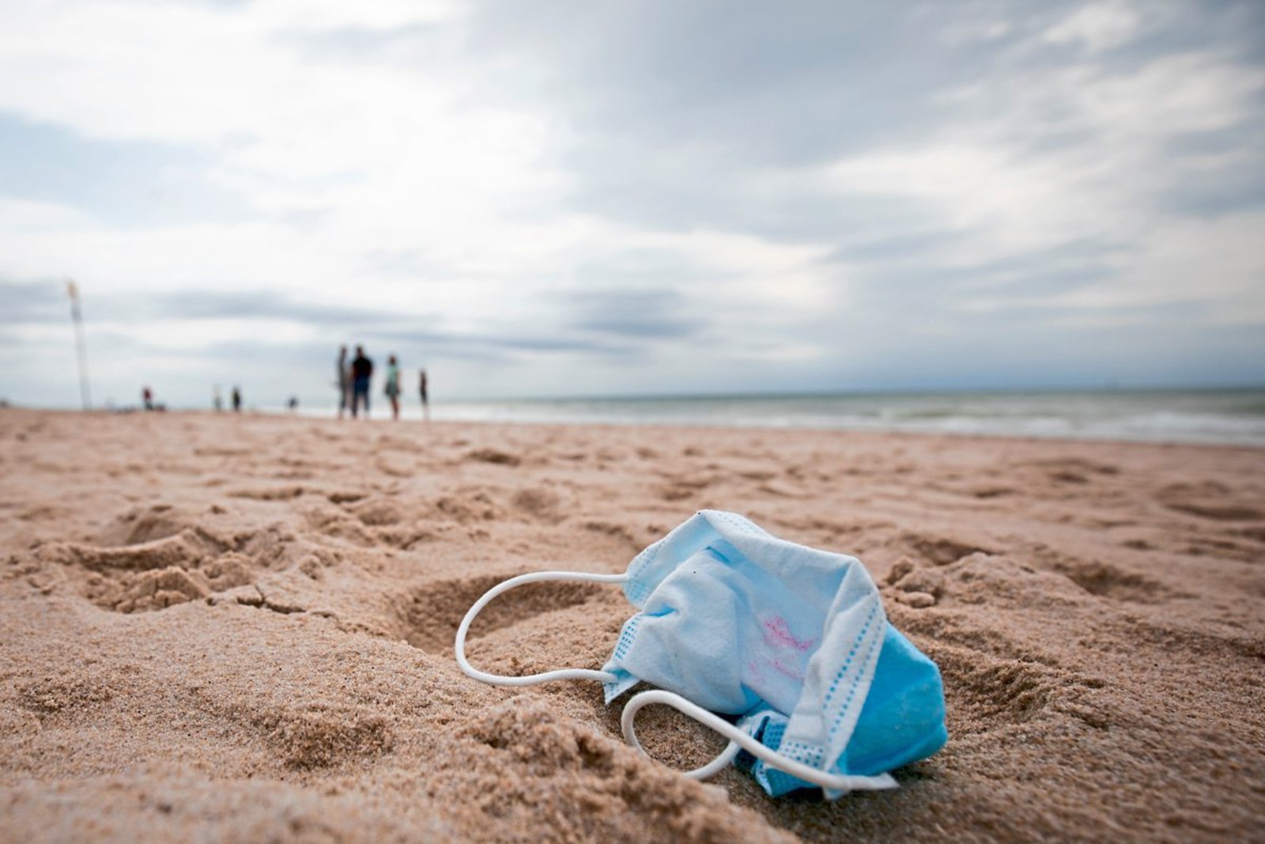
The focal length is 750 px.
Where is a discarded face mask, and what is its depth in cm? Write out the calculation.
Pixel: (763, 658)
Opposite edges: (512, 578), (942, 723)
Apparent size = √((942 - 512)² + (723 - 578)²) = 454 px
Actual size ≈ 20.0 cm
Distance from the camera = focal length · actual size / apparent size = 750 · 20.0 / 454 = 33.0 cm
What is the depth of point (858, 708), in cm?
28.4
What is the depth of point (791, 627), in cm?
33.8
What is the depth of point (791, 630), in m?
0.337
